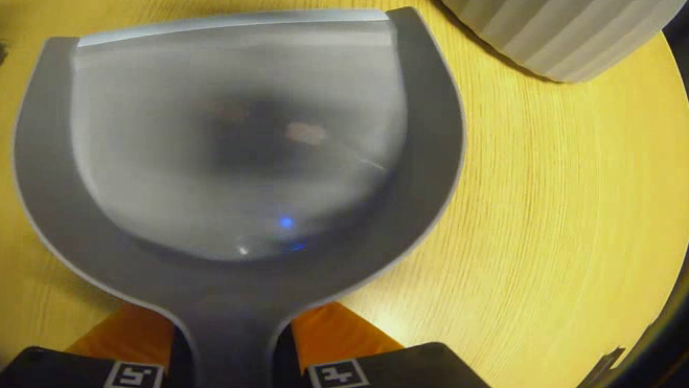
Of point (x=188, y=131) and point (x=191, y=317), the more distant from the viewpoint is point (x=188, y=131).
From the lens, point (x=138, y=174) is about 13.2 cm away.
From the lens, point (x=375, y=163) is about 15.4 cm away.
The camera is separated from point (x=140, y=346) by 7.8 cm.
